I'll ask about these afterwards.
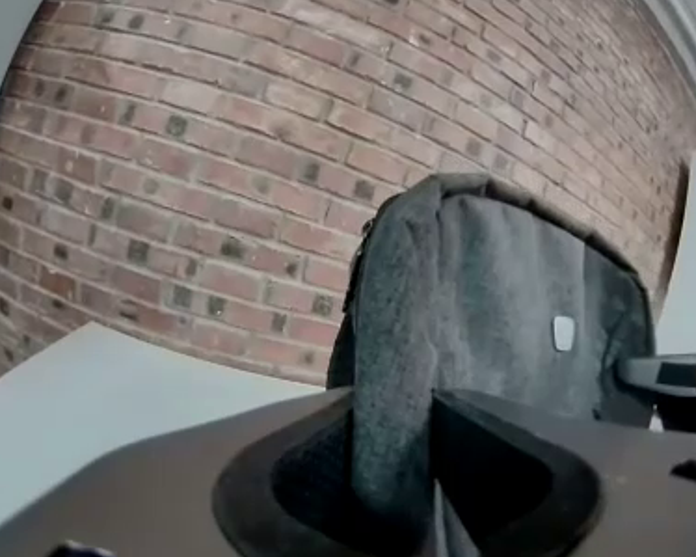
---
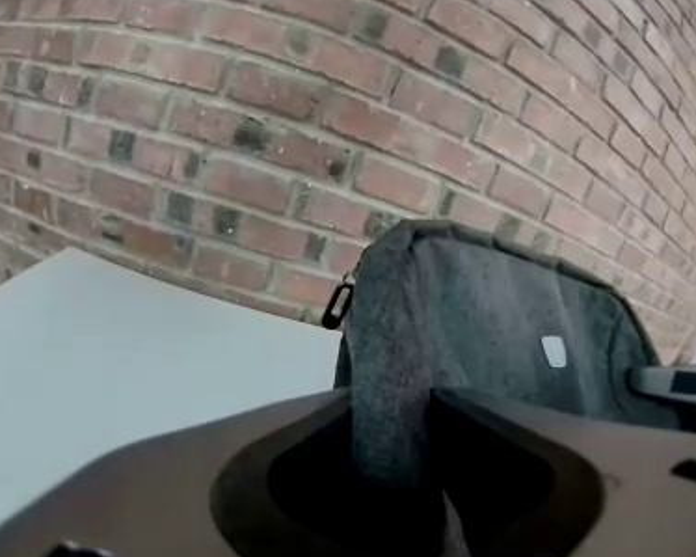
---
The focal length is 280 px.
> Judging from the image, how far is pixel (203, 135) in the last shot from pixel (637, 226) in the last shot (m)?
Around 0.783 metres.
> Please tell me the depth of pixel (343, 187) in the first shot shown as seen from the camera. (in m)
Somewhere near 0.512 metres.
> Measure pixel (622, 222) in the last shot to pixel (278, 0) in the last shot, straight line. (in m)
~0.681 metres
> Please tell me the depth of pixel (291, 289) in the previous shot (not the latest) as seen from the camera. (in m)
Maybe 0.543 metres.
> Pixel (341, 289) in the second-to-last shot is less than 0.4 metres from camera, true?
no
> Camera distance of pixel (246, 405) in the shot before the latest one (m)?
Around 0.502 metres.
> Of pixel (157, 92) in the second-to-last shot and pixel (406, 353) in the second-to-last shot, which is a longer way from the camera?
That's pixel (157, 92) in the second-to-last shot.
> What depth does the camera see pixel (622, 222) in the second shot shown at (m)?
It's 0.384 metres away.
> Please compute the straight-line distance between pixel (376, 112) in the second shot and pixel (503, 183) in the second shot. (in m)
Roughly 0.207 metres in a straight line.
